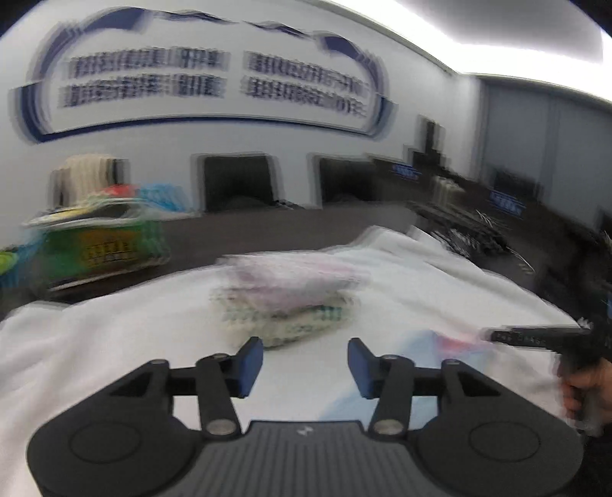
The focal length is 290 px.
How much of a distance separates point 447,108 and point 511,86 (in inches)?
46.45

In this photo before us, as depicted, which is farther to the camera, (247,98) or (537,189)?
(247,98)

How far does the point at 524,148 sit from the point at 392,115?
6.695ft

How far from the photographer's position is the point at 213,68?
185.9cm

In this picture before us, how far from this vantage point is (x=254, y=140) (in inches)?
93.96

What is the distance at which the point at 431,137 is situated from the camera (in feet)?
11.371

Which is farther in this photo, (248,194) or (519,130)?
(519,130)

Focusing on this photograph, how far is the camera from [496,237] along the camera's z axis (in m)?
0.873

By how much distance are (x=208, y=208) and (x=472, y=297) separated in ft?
4.433

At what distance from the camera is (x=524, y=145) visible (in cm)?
281.5

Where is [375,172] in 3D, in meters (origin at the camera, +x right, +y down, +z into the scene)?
(0.480, -0.724, 1.839)

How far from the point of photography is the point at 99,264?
48.3 cm

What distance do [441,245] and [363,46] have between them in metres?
3.036

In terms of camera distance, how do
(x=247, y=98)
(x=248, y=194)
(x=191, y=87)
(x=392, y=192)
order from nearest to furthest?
(x=248, y=194)
(x=191, y=87)
(x=247, y=98)
(x=392, y=192)

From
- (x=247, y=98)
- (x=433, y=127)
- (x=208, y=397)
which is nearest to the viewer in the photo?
(x=208, y=397)

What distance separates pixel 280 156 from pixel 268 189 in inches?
46.40

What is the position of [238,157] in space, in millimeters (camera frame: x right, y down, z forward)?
(-397, -704, 1537)

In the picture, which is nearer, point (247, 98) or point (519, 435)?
point (519, 435)

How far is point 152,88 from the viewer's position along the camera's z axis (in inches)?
66.35

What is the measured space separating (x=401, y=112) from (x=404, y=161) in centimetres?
67.5

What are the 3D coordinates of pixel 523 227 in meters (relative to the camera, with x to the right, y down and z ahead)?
(1.753, -0.402, 1.785)

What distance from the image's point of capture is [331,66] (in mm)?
2370

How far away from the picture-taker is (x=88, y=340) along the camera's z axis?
31.4 cm
